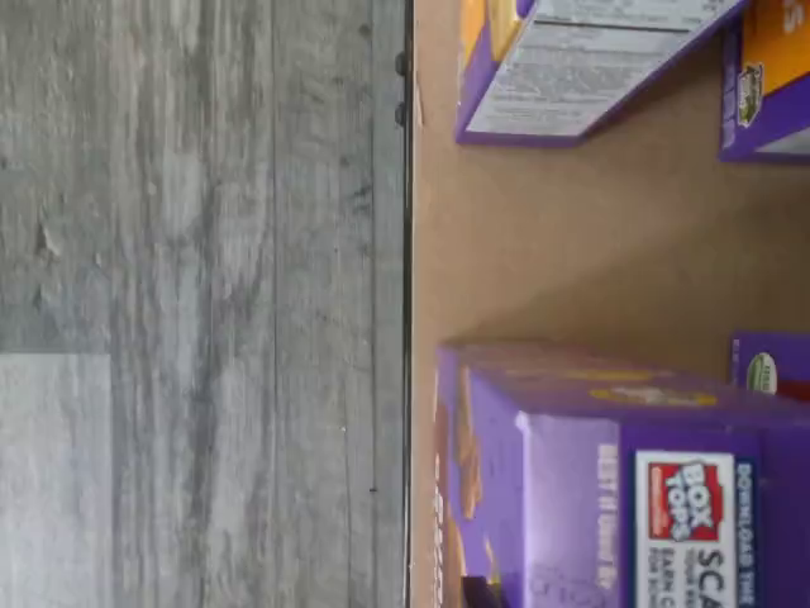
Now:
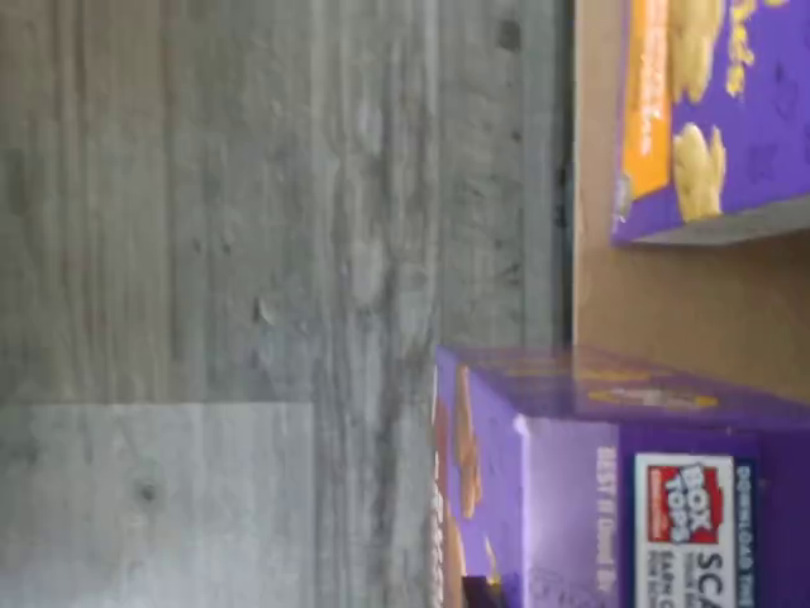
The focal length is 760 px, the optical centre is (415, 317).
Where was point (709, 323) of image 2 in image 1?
[575, 243]
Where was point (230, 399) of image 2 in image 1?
[7, 347]
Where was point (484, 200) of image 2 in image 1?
[325, 108]
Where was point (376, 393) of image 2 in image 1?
[192, 341]
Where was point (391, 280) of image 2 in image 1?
[211, 203]
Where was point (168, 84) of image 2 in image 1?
out of view
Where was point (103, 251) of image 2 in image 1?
out of view
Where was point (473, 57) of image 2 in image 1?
out of view
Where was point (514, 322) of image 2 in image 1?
[363, 256]
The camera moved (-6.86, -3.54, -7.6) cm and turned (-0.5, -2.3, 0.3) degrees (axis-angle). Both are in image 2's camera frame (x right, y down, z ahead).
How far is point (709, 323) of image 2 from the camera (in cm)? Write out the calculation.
Match in image 1: (575, 243)
Lens distortion: small
Without the rotation = (575, 243) rotated by (0.5, 2.3, -0.3) degrees = (607, 235)
Parallax in x = 607 - 709 = -102 px
Pixels from centre = 607 - 415 = 192 px
Depth = (focal length * move right - pixels from centre * move ahead) / parallax = (760 * (-6.86) - 192 * (-7.6)) / (-102) = (-5213.6 - (-1459.2)) / (-102) = -3754.4 / (-102) = 36.8 cm
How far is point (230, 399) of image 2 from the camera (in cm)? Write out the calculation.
Match in image 1: (7, 347)
Lens distortion: small
Without the rotation = (7, 347) rotated by (0.5, 2.3, -0.3) degrees = (46, 342)
Parallax in x = 46 - 230 = -184 px
Pixels from centre = 46 - 415 = -369 px
Depth = (focal length * move right - pixels from centre * move ahead) / parallax = (760 * (-6.86) - (-369) * (-7.6)) / (-184) = (-5213.6 - 2804.4) / (-184) = -8018 / (-184) = 43.6 cm
